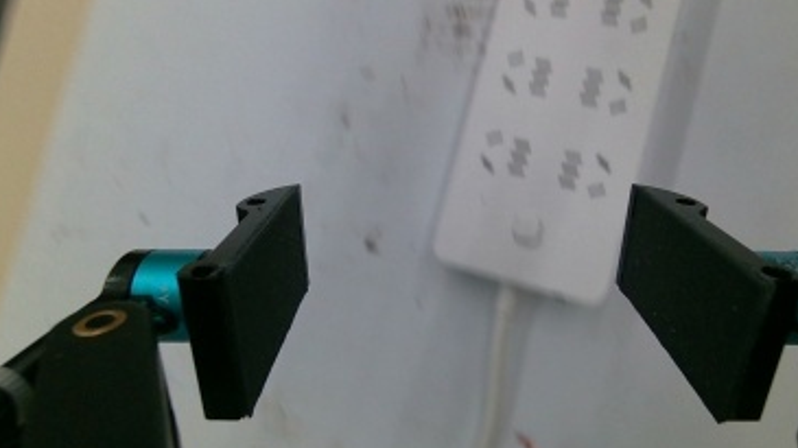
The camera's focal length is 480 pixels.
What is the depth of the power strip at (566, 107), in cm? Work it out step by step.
Actual span ≈ 8.6 cm
Edges: (478, 83), (650, 131)
Span in pixels = sqrt((650 - 478)^2 + (131 - 83)^2) = 179 px
Distance from the camera = focal length * actual span / span in pixels = 480 * 8.6 / 179 = 23.1 cm
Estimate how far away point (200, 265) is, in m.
0.08
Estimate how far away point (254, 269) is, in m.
0.08
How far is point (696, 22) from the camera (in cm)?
25.1
